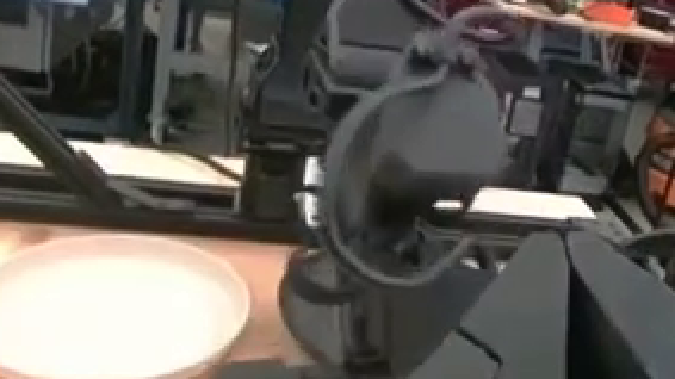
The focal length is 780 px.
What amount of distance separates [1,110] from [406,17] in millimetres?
376

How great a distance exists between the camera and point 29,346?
560mm

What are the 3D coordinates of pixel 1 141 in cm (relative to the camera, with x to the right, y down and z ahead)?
(-32.2, -5.0, 82.7)

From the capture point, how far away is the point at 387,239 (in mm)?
393

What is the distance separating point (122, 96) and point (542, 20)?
1643mm

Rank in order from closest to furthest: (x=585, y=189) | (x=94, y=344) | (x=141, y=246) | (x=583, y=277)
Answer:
(x=583, y=277), (x=94, y=344), (x=141, y=246), (x=585, y=189)

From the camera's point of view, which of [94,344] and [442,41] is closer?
[442,41]

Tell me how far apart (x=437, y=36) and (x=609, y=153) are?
2.98 meters

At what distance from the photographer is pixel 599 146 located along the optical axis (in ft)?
10.24

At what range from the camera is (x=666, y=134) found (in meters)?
3.11

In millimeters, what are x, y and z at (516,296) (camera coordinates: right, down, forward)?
(19, 12, 82)

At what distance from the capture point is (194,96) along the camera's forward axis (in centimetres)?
330.5

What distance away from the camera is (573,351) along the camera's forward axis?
0.282ft

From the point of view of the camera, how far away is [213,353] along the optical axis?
0.55m

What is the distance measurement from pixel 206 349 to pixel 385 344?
228 mm

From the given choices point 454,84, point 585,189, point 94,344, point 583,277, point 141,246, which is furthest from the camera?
point 585,189

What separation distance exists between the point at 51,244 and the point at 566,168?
110.41 inches

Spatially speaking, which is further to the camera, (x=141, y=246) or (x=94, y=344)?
(x=141, y=246)

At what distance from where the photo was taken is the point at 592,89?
3.04m

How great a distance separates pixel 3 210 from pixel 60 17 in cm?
229.1

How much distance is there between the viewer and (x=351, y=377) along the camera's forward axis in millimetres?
381

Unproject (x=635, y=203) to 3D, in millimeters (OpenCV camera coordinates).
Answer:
(1277, 66, 3160)

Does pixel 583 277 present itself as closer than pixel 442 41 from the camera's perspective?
Yes
